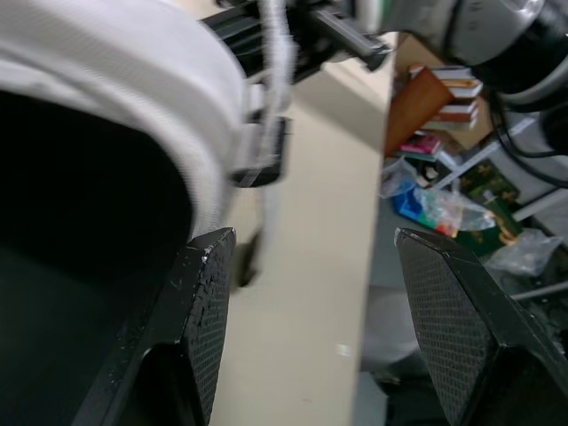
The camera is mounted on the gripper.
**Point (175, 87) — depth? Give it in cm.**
8.6

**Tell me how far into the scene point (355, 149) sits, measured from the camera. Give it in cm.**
24.7

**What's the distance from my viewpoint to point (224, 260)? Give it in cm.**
9.0

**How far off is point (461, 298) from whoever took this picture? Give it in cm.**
6.7

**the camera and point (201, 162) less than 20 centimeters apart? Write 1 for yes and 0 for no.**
1

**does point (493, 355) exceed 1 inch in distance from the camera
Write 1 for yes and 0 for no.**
1

